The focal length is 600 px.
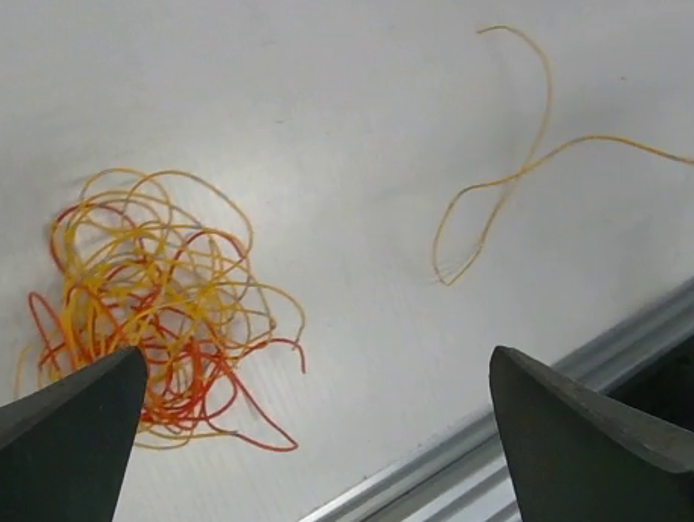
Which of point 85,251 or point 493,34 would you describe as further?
point 493,34

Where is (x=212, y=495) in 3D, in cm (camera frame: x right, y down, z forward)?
(-7.5, 13.1, 32.4)

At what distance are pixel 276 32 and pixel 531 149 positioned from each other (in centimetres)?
20.1

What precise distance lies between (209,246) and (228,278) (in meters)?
0.020

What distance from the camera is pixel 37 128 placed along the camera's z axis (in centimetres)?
27.9

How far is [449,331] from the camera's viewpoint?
1.317 ft

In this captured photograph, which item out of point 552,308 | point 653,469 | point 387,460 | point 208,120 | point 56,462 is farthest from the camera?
point 552,308

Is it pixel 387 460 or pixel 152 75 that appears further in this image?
pixel 387 460

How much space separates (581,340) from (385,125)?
234 mm

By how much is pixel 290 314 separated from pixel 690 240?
383mm

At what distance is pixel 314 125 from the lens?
1.146 ft

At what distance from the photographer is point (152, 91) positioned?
305mm

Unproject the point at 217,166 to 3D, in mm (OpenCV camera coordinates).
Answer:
(-70, -51, 322)

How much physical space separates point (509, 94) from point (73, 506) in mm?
391

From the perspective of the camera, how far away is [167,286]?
30.8 centimetres

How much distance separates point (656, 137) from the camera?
1.644 feet

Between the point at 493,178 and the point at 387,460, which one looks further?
the point at 493,178

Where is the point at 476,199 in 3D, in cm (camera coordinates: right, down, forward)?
(8.7, -4.1, 40.9)

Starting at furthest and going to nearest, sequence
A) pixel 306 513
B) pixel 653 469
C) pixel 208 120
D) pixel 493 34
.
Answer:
pixel 493 34 > pixel 306 513 > pixel 208 120 > pixel 653 469

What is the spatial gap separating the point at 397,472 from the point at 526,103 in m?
0.270

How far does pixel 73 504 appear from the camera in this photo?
0.338 ft

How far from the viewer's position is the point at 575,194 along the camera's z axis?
455 mm

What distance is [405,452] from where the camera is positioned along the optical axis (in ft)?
1.274
